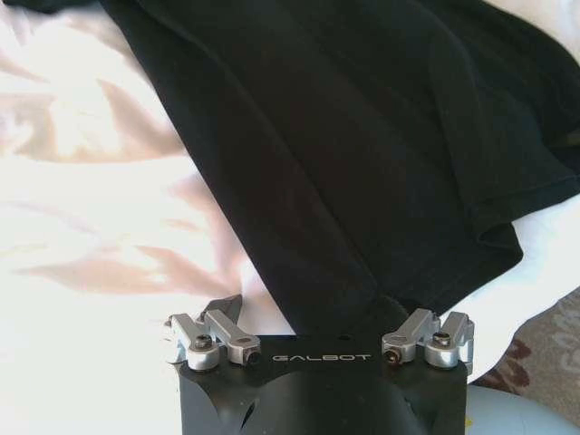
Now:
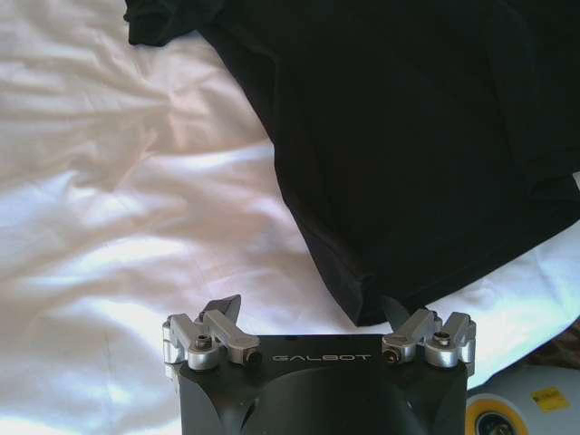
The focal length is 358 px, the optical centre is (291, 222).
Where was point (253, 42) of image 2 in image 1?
[171, 29]
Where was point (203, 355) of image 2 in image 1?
moved
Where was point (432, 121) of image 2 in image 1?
[376, 151]
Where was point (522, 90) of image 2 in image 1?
[467, 127]
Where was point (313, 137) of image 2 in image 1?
[239, 157]
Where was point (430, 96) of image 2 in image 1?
[374, 122]
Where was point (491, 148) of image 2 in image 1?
[436, 188]
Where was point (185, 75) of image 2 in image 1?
[79, 58]
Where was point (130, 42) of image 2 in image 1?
[3, 0]
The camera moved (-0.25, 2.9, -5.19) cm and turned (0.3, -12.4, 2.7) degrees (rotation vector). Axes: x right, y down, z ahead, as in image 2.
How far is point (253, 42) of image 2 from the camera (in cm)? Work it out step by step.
In image 1: (171, 29)
Lens distortion: small
Corrected for the turn = (171, 29) rotated by (-0.3, 12.4, -2.7) degrees = (244, 45)
Shift in x = 244 − 253 = -9 px, too small to triangulate
Estimated depth ≈ 37.5 cm
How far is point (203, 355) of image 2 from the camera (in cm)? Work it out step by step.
In image 1: it moved, so can't triangulate
Estimated depth ≈ 12.4 cm
